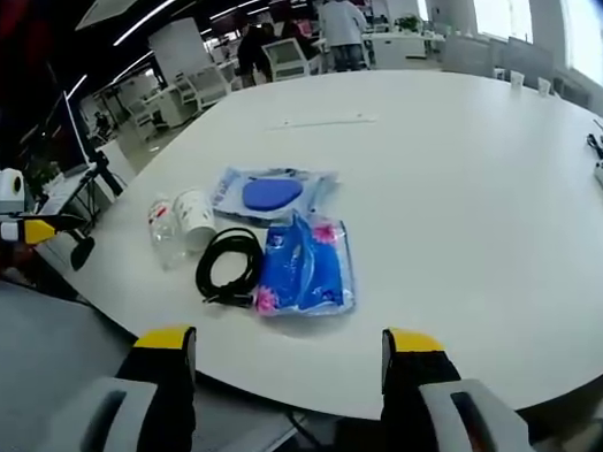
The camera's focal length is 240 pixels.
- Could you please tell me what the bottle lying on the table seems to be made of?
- It seems to be made of clear plastic.
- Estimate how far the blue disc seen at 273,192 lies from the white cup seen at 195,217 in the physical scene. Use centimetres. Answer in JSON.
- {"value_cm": 13.5}
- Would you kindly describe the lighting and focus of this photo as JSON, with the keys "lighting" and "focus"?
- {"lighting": "bright", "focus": "slightly soft"}
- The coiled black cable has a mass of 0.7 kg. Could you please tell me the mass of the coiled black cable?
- 0.7 kg
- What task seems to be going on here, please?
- A gripper seems to be getting ready to pick up or tidy the small items grouped on the table.
